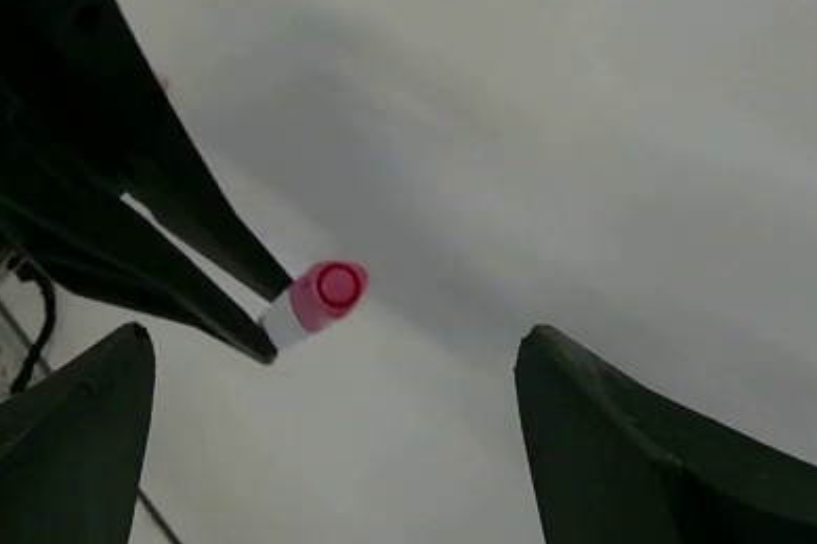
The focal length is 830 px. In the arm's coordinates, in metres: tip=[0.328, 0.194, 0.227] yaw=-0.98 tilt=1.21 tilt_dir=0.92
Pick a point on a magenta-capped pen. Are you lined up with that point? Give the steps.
Magenta-capped pen: pixel (324, 295)
Where the gripper would land if lowered vertically: (725, 377)
Gap right in the image ≈ -0.021 m
Gap up in the image ≈ 0.013 m
Image right, in the arm's axes = (cos(yaw), sin(yaw)) = (cos(-0.98), sin(-0.98)) = (0.557, -0.830)
Image up, in the arm's axes = (-sin(yaw), cos(yaw)) = (0.830, 0.557)
Move = gap right × image right + gap up × image up = -0.021 × (0.557, -0.830) + 0.013 × (0.830, 0.557) = (-0.001, 0.025) m
Target = tip + move = (0.328, 0.194) + (-0.001, 0.025) = (0.327, 0.219) m
Distance to move = √((-0.001)² + 0.025²) = 0.025 m
Lined up (within 0.02 m)? 0.025 ≥ 0.02, so no
